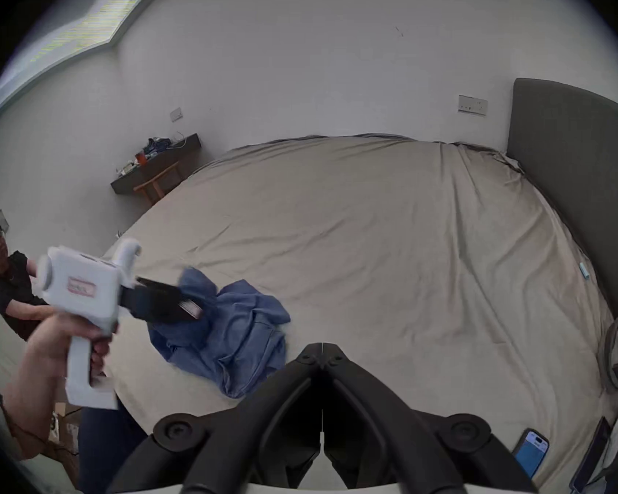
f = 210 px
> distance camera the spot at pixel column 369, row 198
0.576 m
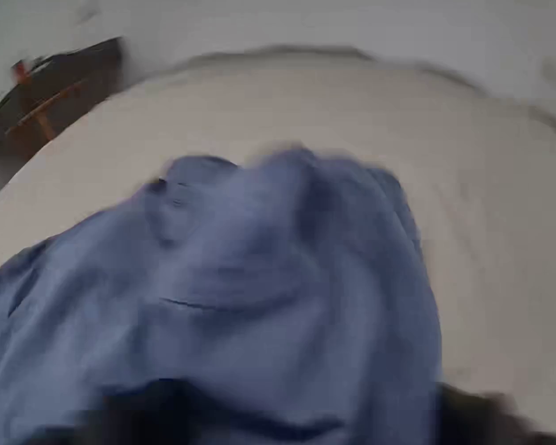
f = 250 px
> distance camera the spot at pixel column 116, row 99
0.590 m
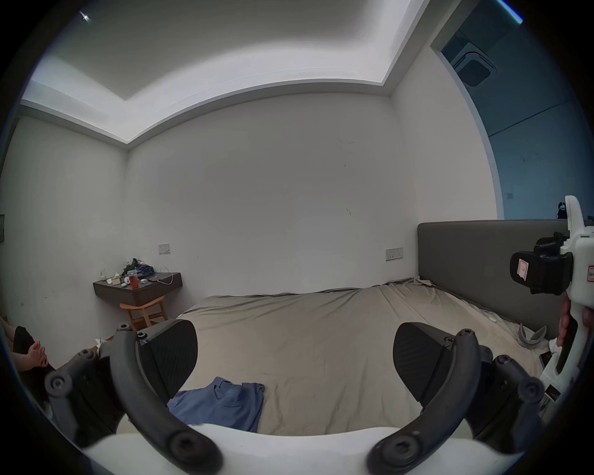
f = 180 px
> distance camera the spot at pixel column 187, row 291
1.471 m
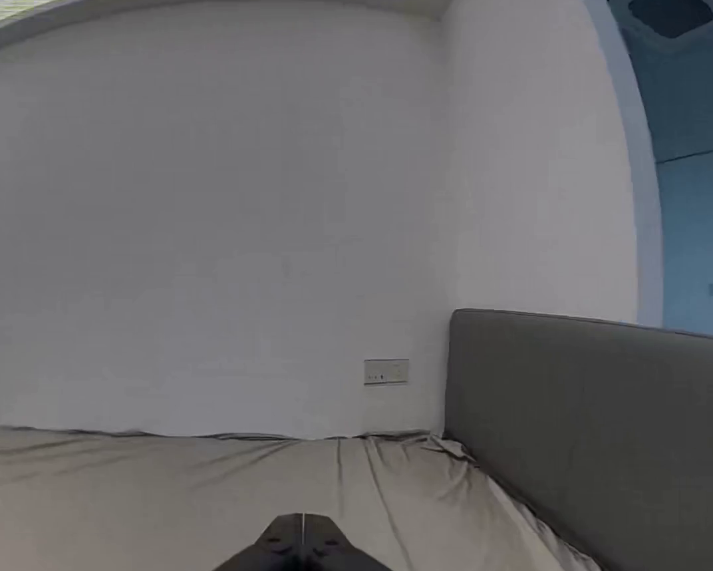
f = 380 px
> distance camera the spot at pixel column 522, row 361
0.971 m
